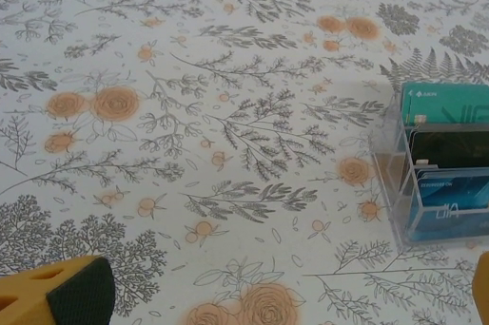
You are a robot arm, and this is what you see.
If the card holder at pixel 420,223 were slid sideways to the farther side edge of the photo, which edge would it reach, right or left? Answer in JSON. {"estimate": "left"}
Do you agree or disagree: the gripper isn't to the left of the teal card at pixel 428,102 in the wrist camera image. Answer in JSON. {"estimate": "disagree"}
